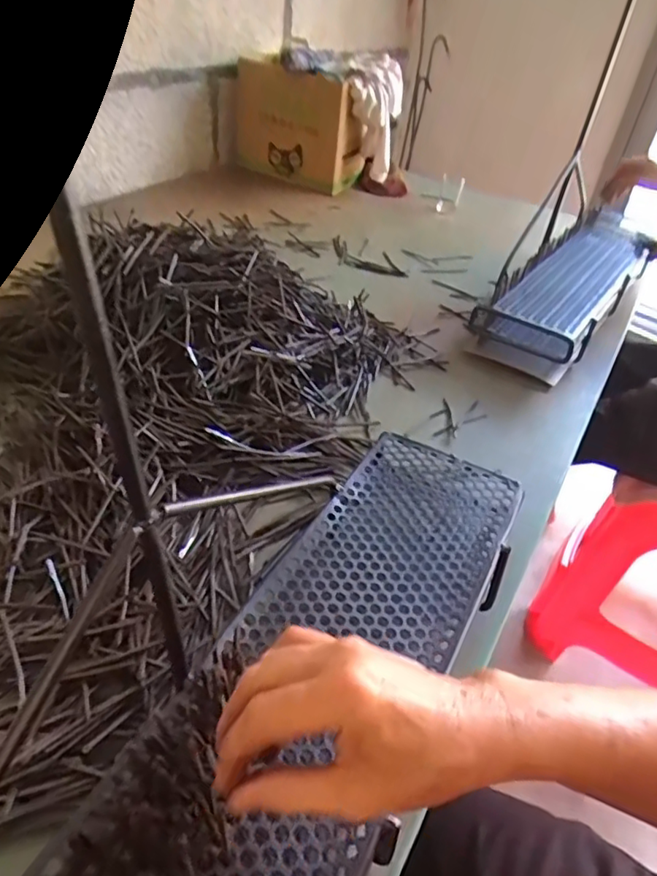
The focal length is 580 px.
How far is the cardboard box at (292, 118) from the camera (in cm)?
142.2
